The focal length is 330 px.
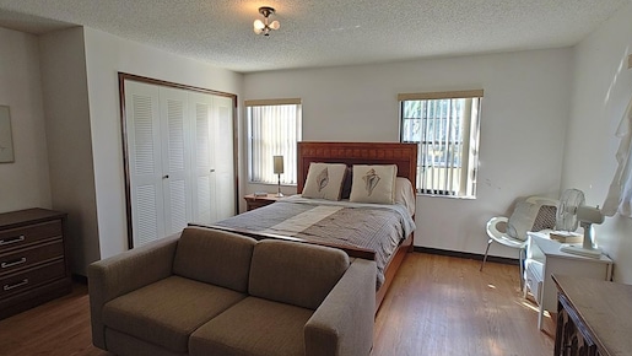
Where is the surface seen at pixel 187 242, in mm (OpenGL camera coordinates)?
(-889, -444, -2268)

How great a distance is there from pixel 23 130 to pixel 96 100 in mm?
744

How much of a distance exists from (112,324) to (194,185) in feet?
8.06

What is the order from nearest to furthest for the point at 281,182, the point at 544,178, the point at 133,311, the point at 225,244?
1. the point at 133,311
2. the point at 225,244
3. the point at 544,178
4. the point at 281,182

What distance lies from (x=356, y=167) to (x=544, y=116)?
6.63 feet

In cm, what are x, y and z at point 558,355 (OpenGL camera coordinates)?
(109, -79, -148)

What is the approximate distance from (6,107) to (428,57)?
13.6 ft

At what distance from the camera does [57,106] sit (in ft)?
9.97

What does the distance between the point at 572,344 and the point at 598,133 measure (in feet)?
6.84

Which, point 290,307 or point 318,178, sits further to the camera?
point 318,178

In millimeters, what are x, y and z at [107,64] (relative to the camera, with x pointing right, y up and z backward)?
(-1936, 1054, -3026)

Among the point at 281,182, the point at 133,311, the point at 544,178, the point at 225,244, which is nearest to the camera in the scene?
the point at 133,311

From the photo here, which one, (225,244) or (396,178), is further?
(396,178)

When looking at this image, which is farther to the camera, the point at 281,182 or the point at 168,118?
the point at 281,182

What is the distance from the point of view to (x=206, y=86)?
4225 mm

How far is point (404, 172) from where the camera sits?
392 centimetres

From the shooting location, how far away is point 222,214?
469 centimetres

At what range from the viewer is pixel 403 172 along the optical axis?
392 centimetres

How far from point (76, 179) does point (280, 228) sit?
2031mm

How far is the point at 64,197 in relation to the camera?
10.3ft

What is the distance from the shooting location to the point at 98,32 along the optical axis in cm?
292

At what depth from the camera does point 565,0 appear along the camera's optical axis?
7.25ft

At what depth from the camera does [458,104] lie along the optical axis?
3.75 metres
